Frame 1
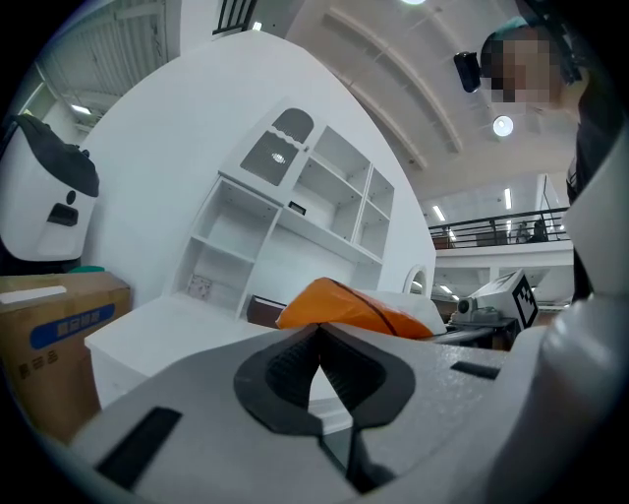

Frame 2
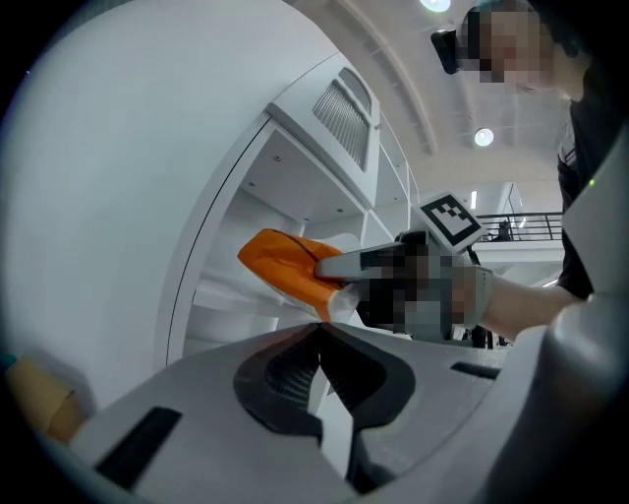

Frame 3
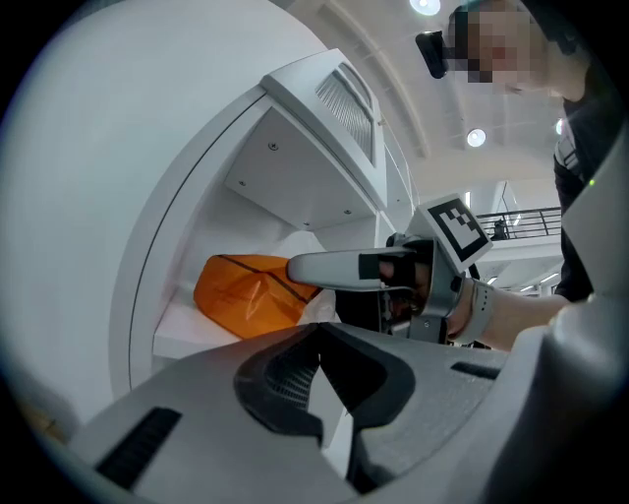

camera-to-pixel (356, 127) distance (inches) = 9.9
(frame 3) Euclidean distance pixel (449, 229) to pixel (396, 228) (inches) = 24.7
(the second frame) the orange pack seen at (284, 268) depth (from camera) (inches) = 7.0
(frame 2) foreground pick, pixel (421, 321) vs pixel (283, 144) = pixel (421, 321)
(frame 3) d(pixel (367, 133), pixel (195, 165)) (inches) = 14.6
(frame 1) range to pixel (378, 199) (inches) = 43.3
